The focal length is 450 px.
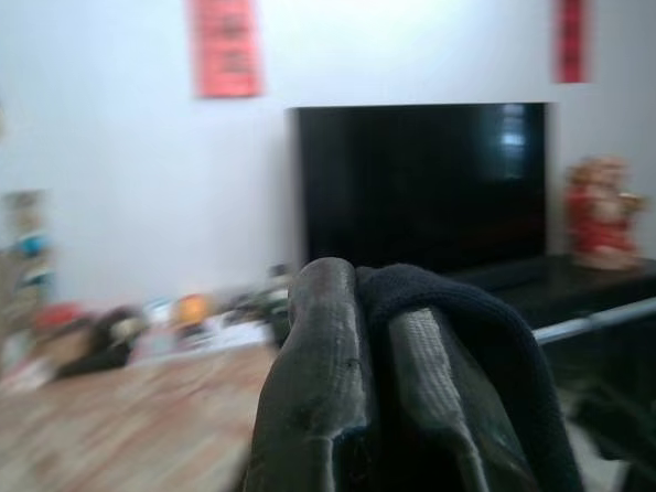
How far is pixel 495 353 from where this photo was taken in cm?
7.7

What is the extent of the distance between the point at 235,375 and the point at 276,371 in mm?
754

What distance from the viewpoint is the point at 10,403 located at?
77.2 centimetres

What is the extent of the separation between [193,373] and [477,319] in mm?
794

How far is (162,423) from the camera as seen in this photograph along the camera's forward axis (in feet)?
2.039

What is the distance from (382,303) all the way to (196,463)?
53.8cm

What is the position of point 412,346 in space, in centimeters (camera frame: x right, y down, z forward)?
(1.3, 1.5, 6.7)

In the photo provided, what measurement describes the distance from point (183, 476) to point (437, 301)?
530 millimetres

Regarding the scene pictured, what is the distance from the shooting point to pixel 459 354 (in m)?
0.069

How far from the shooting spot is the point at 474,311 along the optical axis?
7.6 centimetres

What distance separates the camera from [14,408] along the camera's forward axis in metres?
0.744

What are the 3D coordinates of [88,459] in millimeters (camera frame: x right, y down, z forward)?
(-291, 260, 542)

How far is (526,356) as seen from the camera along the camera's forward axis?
0.076 meters

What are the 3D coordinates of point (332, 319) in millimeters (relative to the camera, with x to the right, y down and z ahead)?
(1, 11, 70)

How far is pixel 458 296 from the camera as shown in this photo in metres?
0.076

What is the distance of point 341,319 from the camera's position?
0.230ft
